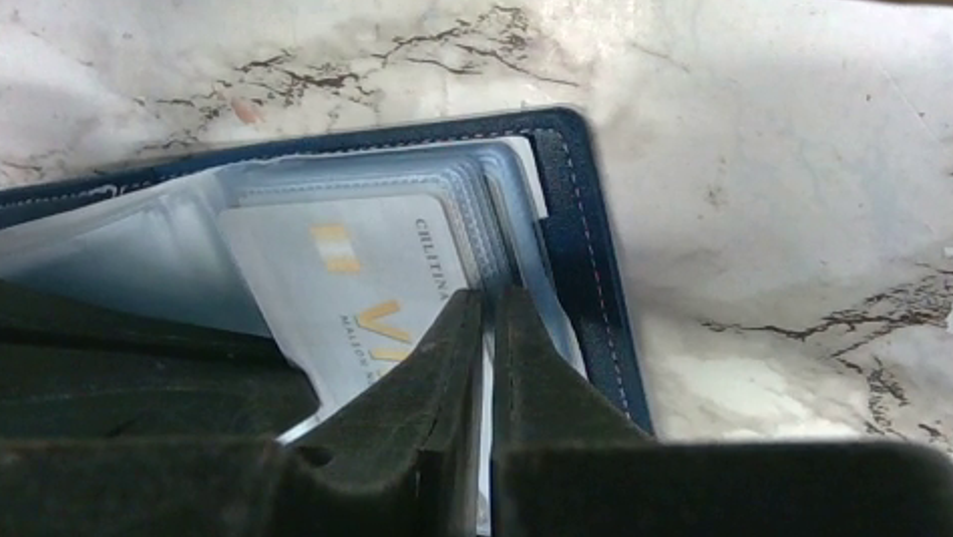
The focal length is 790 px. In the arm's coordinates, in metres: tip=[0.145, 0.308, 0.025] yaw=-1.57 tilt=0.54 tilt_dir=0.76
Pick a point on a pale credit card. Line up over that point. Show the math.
Pale credit card: at (352, 278)
Where the gripper would land: (521, 270)
Error right in the picture ≈ -0.031 m
Error up in the picture ≈ -0.001 m
Picture right, in the arm's axes = (cos(yaw), sin(yaw)) = (cos(-1.57), sin(-1.57)) = (0.001, -1.000)
Picture up, in the arm's axes = (-sin(yaw), cos(yaw)) = (1.000, 0.001)
Move = error right · picture right + error up · picture up = -0.031 · (0.001, -1.000) + (-0.001) · (1.000, 0.001) = (-0.001, 0.031) m
Target = tip + move = (0.145, 0.308) + (-0.001, 0.031) = (0.144, 0.339) m
Distance to move = √((-0.001)² + 0.031²) = 0.031 m
Lined up to begin with (within 0.02 m)? 0.031 ≥ 0.02, so no
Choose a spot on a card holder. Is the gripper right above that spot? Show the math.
Card holder: at (576, 228)
Where the gripper would land: (521, 270)
Error right in the picture ≈ 0.012 m
Error up in the picture ≈ 0.014 m
Picture right, in the arm's axes = (cos(yaw), sin(yaw)) = (cos(-1.57), sin(-1.57)) = (0.001, -1.000)
Picture up, in the arm's axes = (-sin(yaw), cos(yaw)) = (1.000, 0.001)
Move = error right · picture right + error up · picture up = 0.012 · (0.001, -1.000) + 0.014 · (1.000, 0.001) = (0.014, -0.012) m
Target = tip + move = (0.145, 0.308) + (0.014, -0.012) = (0.159, 0.296) m
Distance to move = √(0.014² + (-0.012)²) = 0.018 m
Lined up (within 0.02 m)? 0.018 < 0.02, so yes
